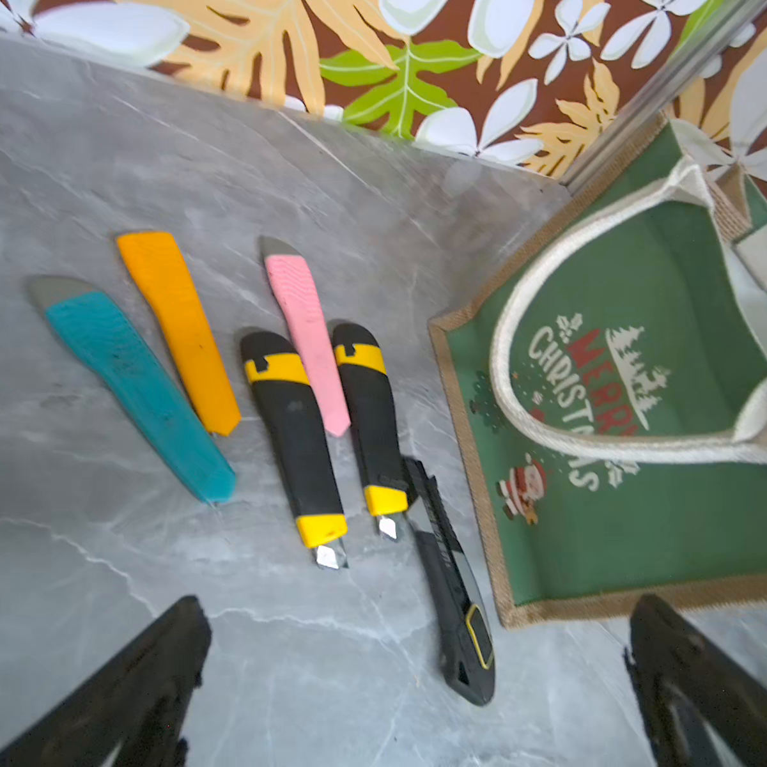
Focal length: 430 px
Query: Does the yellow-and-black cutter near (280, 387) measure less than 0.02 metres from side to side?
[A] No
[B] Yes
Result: A
